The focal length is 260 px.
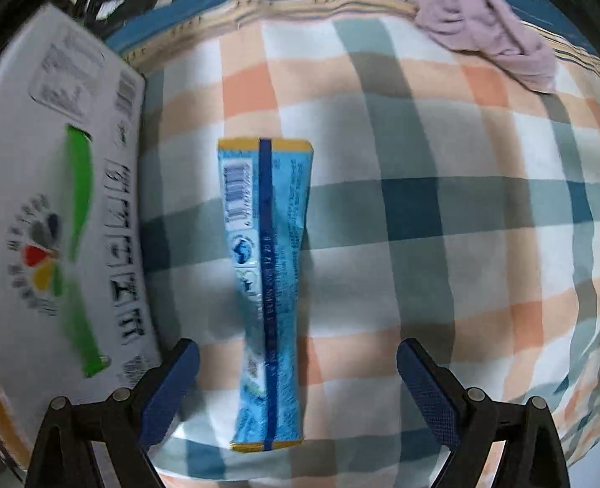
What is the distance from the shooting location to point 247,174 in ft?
0.324

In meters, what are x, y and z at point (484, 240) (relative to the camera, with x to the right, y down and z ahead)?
(0.083, -0.004, 0.094)

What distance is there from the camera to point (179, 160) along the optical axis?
0.108 metres

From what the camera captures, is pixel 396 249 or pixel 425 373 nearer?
pixel 425 373

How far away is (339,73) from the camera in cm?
10.0

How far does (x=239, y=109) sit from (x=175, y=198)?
51 millimetres

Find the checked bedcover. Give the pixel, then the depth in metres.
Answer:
[441, 233], 0.097 metres

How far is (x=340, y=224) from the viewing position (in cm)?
10.1

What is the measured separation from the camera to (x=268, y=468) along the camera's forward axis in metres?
0.105

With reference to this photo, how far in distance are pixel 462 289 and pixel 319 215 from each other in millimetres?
71

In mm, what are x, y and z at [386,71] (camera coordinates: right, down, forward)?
(40, -83, 97)

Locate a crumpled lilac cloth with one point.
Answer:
[487,32]

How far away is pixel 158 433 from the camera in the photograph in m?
0.057

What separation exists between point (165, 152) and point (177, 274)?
2.37 inches

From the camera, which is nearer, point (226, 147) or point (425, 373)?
point (425, 373)

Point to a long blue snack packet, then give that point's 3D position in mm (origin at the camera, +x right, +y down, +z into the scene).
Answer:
(268, 292), at (-13, 19, 100)

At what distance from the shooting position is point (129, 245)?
10.0cm

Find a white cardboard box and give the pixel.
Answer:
(57, 217)

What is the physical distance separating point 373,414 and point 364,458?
0.033 m

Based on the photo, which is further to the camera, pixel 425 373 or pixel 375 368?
pixel 375 368

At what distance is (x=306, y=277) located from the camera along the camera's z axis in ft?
0.338
